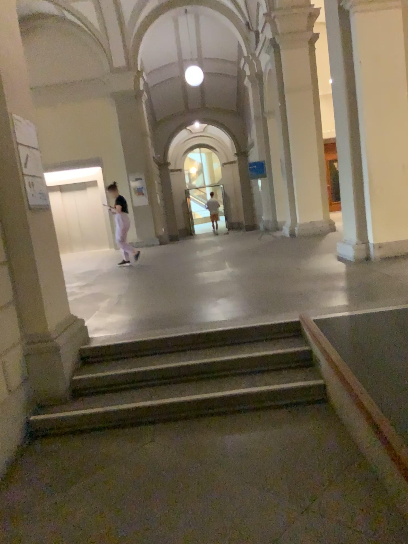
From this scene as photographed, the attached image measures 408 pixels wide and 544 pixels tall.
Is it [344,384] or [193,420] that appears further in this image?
[193,420]

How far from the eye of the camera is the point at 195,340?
144 inches

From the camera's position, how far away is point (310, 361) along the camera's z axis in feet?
11.1

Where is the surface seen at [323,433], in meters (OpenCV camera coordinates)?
(0.69, 0.96, 2.67)

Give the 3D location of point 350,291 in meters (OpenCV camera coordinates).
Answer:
(1.39, 0.20, 4.33)

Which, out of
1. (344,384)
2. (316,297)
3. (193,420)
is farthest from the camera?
(316,297)

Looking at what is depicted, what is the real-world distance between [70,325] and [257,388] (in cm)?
156

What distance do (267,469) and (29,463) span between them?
4.78 feet

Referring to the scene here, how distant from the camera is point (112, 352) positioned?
3709 mm

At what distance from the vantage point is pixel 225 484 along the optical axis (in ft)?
7.63

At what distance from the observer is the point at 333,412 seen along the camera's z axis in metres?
2.87

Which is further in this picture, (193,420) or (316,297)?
(316,297)

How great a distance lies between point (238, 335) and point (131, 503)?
172cm

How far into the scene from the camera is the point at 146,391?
332cm

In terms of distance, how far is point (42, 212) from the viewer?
356 centimetres

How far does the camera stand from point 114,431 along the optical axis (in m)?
3.05

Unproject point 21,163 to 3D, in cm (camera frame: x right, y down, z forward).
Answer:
(-131, -76, 324)

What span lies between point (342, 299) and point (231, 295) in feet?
3.94

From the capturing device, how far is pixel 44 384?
3312mm

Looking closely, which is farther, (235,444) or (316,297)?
(316,297)

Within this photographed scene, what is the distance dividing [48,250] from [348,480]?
2.65 metres

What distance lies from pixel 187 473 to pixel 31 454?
1083mm

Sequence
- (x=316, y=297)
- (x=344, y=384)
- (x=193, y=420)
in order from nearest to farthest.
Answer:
(x=344, y=384) < (x=193, y=420) < (x=316, y=297)
